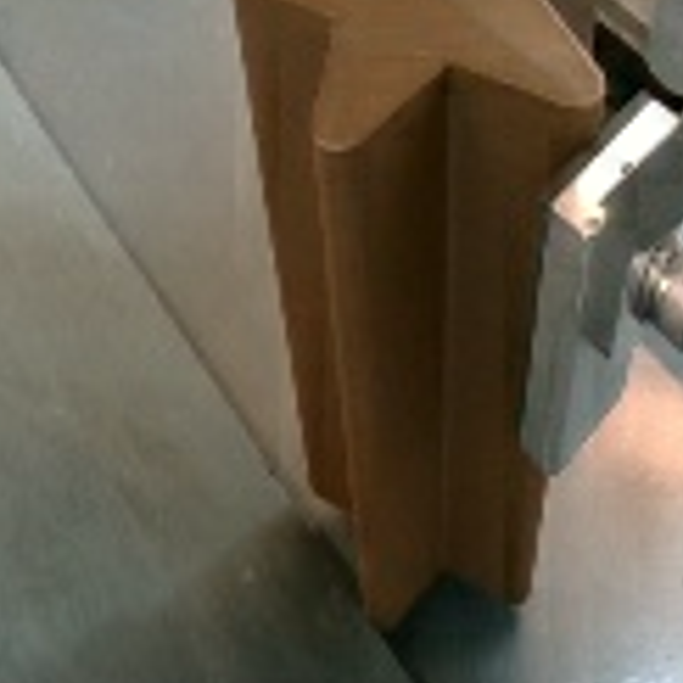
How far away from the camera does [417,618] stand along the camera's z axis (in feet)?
0.629

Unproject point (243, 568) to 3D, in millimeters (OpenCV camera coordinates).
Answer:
(-19, 33, 169)

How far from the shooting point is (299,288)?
151 millimetres

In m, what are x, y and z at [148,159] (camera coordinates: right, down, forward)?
(-0.058, -0.041, 0.275)

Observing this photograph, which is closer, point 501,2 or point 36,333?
point 501,2

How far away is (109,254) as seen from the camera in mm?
234

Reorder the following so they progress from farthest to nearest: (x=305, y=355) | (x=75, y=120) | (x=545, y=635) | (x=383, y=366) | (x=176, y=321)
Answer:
(x=75, y=120) → (x=176, y=321) → (x=545, y=635) → (x=305, y=355) → (x=383, y=366)

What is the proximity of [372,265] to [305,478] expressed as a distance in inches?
3.85

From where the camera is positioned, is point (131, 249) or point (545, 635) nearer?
point (545, 635)

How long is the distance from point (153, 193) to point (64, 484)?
12.1 cm

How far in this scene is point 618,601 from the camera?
0.188 m

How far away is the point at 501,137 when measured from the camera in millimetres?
113

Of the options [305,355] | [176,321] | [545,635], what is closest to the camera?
[305,355]

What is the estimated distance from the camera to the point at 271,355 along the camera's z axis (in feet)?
0.763

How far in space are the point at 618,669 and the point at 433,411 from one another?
71 millimetres

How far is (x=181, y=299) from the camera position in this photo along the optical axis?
246 mm

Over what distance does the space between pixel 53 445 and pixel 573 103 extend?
107mm

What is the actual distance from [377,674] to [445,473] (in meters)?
0.034

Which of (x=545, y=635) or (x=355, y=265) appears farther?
(x=545, y=635)

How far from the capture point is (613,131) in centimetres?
11.1

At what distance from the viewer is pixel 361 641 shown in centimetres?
17.2

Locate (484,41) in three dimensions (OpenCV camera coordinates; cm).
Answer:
(1.9, -2.9, 11.4)
